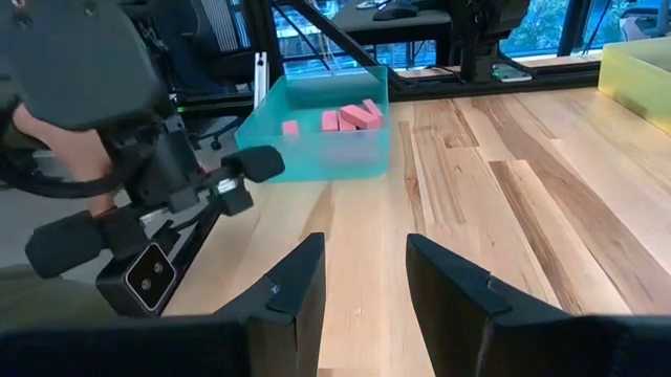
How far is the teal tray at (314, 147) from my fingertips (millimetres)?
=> 295 mm
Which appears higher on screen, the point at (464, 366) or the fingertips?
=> the fingertips
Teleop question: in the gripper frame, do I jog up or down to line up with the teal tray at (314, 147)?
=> down
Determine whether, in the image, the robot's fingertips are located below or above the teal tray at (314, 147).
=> below
